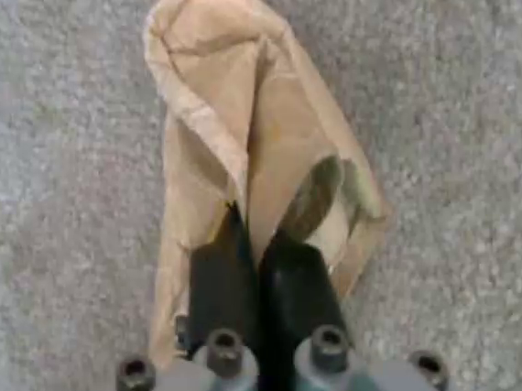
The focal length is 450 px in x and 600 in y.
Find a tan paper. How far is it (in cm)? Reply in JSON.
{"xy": [260, 138], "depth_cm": 12.6}
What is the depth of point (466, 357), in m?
0.14
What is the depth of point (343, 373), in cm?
9.1
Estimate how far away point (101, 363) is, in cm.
15.9
